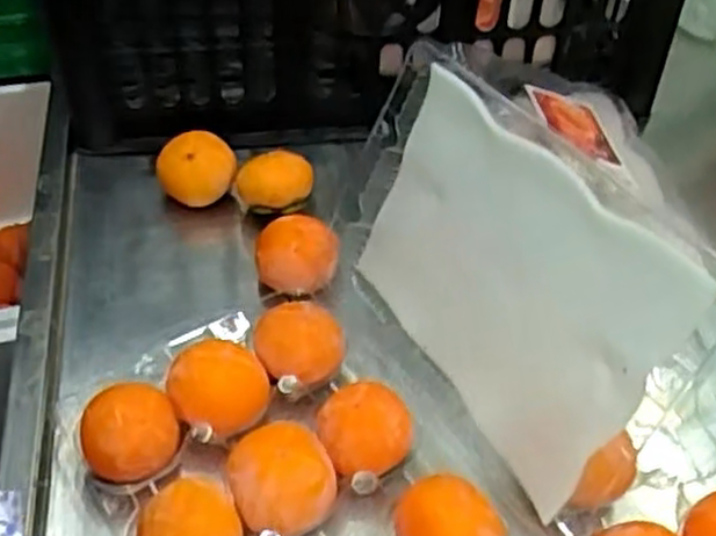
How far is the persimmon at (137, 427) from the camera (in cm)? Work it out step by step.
Endpoints: (130, 381), (130, 484)
Actual size ≈ 5.7 cm
Size in the image = 484 − 381 = 103 px
Focal length ≈ 850 px
Depth = focal length × actual size / size in the image = 850 × 5.7 / 103 = 47.0 cm
